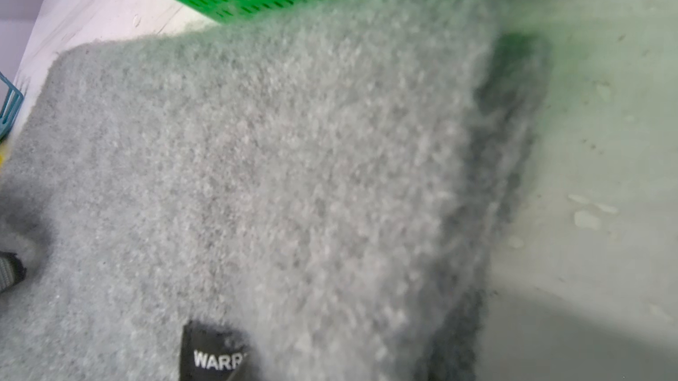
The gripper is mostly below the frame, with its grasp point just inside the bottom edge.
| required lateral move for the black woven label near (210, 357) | left |
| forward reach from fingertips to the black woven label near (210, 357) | 7 millimetres |
